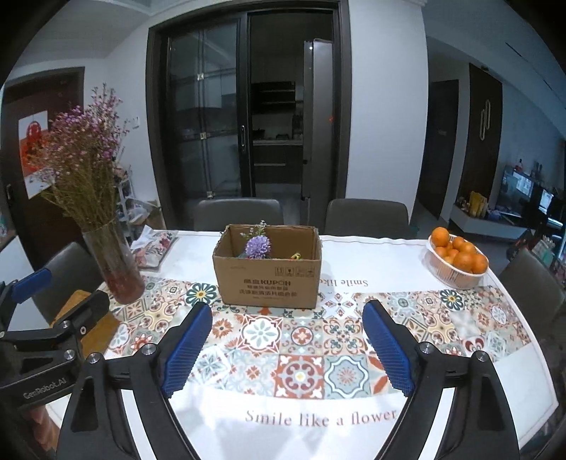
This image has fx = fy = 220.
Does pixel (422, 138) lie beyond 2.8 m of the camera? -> No
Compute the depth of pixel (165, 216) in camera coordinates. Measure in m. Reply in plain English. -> About 1.77 m.
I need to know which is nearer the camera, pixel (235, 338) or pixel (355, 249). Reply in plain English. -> Looks like pixel (235, 338).
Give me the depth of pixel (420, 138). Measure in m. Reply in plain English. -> About 1.23 m from the camera.
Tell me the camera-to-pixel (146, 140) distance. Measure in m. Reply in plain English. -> Estimated at 1.39 m.
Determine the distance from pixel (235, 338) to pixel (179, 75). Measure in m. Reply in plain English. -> 1.87 m or so.
